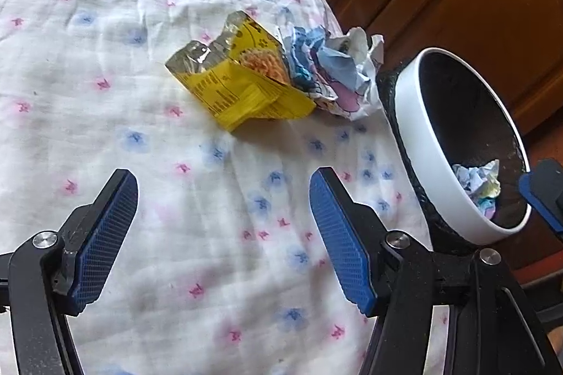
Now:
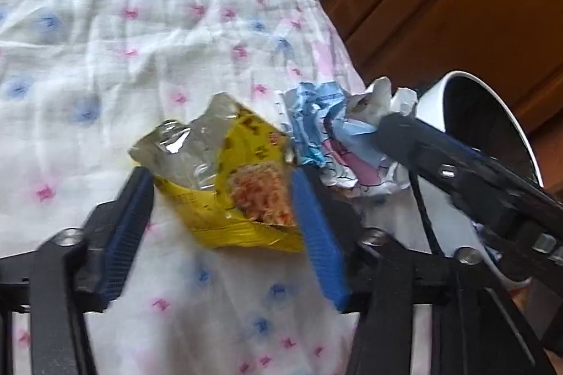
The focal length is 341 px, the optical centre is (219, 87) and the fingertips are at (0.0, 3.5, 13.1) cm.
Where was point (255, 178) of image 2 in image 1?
[259, 59]
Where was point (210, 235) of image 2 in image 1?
[224, 117]
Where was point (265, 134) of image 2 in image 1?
[265, 33]
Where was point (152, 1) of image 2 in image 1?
out of view
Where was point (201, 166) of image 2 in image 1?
[220, 58]
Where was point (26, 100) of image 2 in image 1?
[92, 26]
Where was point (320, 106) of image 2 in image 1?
[309, 44]
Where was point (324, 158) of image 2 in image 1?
[310, 74]
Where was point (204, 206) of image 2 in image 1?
[222, 77]
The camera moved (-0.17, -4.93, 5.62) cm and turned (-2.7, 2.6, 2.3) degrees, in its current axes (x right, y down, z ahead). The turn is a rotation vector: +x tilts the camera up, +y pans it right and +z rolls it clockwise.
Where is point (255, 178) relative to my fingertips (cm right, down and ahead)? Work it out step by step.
Match in image 1: (259, 59)
Lens distortion: small
Corrected for the turn = (259, 59) rotated by (2.7, -2.6, -2.3) degrees = (242, 42)
Shift in y = 42 - 178 = -136 px
Pixels from centre = 42 - 87 = -45 px
Depth = (focal length * move down - pixels from centre * move ahead) / shift = (341 * (-4.93) - (-45) * 5.62) / (-136) = (-1681.13 - (-252.9)) / (-136) = -1428.23 / (-136) = 10.5 cm
Right of the camera = (x - centre x) * depth / focal length = (255 - 219) * 10.5 / 341 = 1.1 cm
Down from the camera = (y - centre y) * depth / focal length = (178 - 87) * 10.5 / 341 = 2.8 cm
From the fingertips = (right, down, depth) - fingertips = (1.1, 2.8, 10.5) - (0.0, 3.5, 13.1) = (1.1, -0.7, -2.6) cm
If I closed now, would that point be between the fingertips? maybe
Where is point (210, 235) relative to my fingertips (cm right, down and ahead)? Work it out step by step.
Match in image 1: (224, 117)
Lens distortion: too large to triangulate
Depth ~ 12.2 cm
Right of the camera ~ -0.4 cm
Down from the camera ~ 5.7 cm
From the fingertips = (right, down, depth) - fingertips = (-0.4, 5.7, 12.2) - (0.0, 3.5, 13.1) = (-0.4, 2.2, -0.9) cm
If I closed now, would that point be between the fingertips? no
